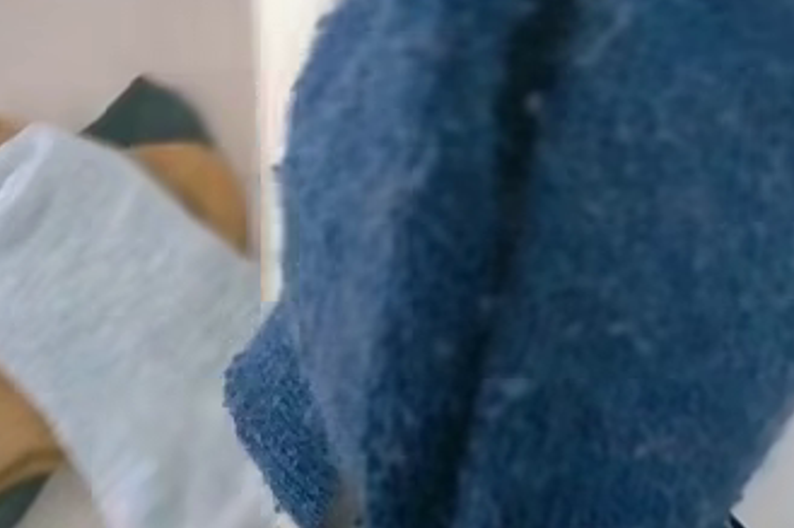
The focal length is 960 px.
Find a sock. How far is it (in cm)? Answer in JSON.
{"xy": [90, 290], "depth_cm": 31.2}
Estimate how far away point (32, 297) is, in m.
0.314
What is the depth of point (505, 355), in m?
0.056
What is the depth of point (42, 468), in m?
0.315
